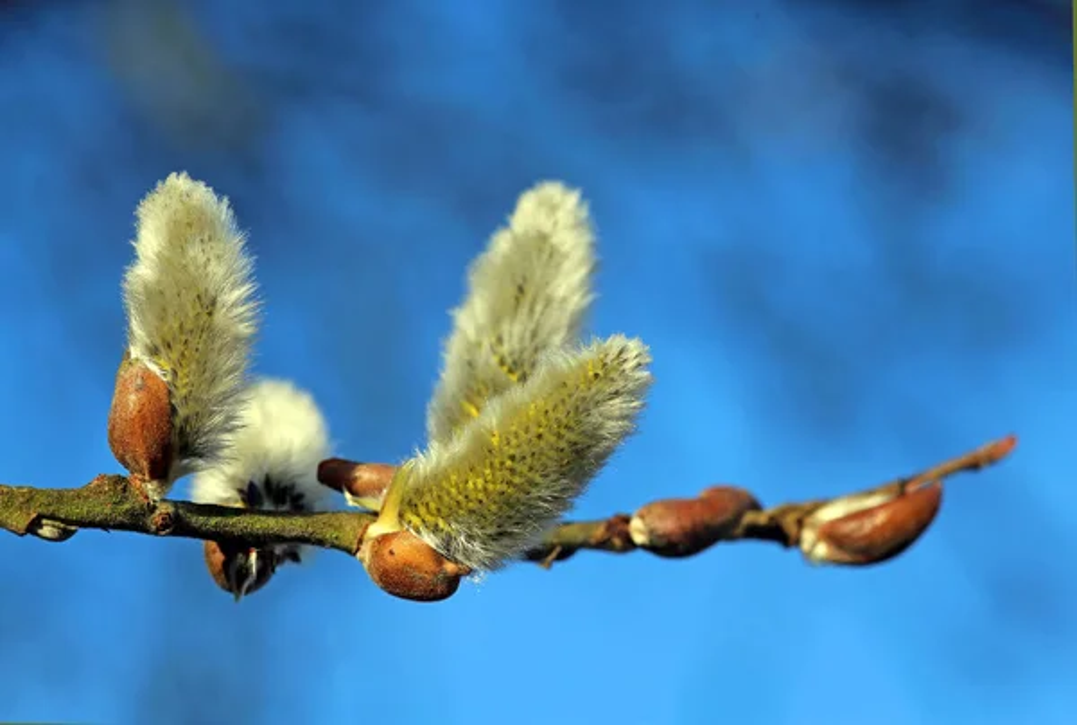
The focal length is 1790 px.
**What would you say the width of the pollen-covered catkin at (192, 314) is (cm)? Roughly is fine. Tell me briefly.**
About 1 cm, judging by the image.

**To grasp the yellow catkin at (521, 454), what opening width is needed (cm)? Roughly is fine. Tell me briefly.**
1 cm

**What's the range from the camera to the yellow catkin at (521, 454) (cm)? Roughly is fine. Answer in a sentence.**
I'd say 14 cm.

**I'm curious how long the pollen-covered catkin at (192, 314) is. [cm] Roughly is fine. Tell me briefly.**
Probably 2 cm.

